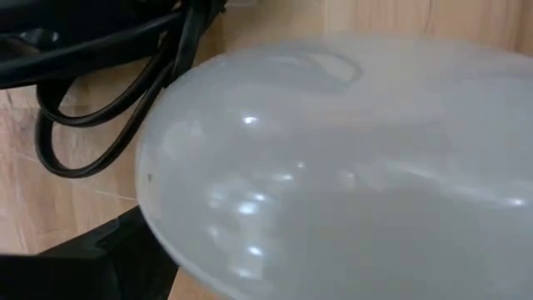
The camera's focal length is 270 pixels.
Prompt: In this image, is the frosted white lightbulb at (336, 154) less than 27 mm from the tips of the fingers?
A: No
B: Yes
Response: A: No

